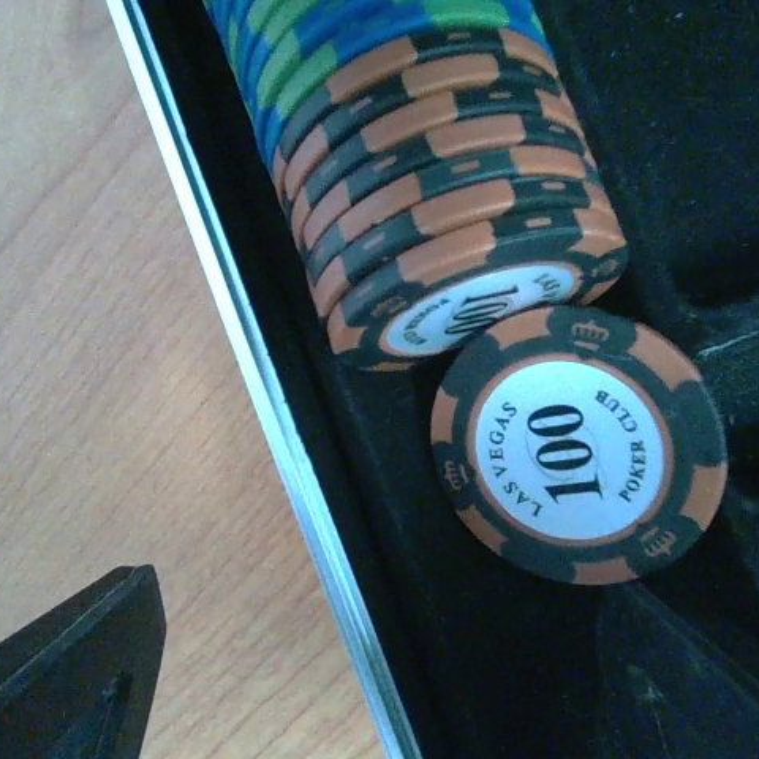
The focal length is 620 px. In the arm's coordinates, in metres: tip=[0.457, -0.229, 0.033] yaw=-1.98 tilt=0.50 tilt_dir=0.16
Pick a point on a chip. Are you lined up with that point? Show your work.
Chip: at (581, 451)
Going straight down, the gripper lands at: (381, 605)
Gap right in the picture: about 0.029 m
Gap up in the picture: about 0.026 m
Picture right, in the arm's axes = (cos(yaw), sin(yaw)) = (cos(-1.98), sin(-1.98)) = (-0.398, -0.917)
Picture up, in the arm's axes = (-sin(yaw), cos(yaw)) = (0.917, -0.398)
Move = gap right * picture right + gap up * picture up = 0.029 * (-0.398, -0.917) + 0.026 * (0.917, -0.398) = (0.012, -0.037) m
Goal = tip + move = (0.457, -0.229) + (0.012, -0.037) = (0.469, -0.266) m
Length of the move = sqrt(0.012^2 + (-0.037)^2) = 0.039 m
Lined up (within 0.02 m)? 0.039 >= 0.02, so no
